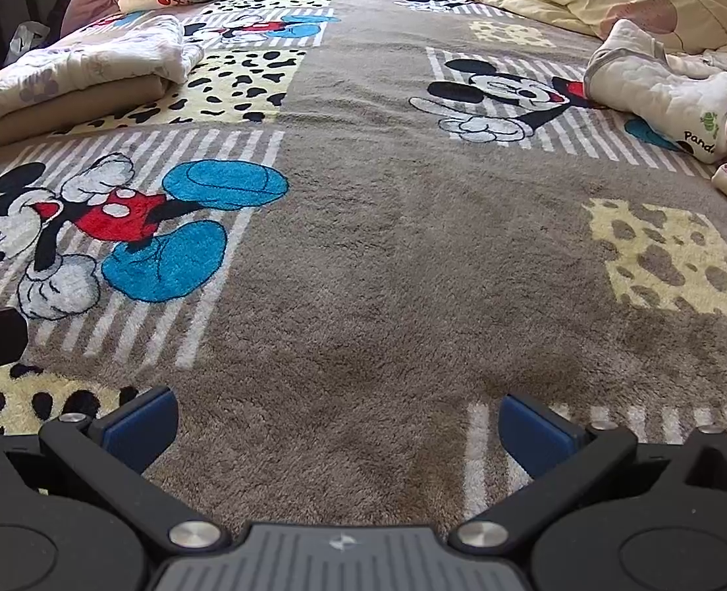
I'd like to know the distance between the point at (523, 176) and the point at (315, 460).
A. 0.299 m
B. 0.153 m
A. 0.299 m
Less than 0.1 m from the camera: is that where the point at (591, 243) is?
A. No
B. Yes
A. No
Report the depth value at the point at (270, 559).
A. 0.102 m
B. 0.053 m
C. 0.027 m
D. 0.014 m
B. 0.053 m
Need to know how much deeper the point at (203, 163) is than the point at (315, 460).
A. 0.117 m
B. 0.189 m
B. 0.189 m
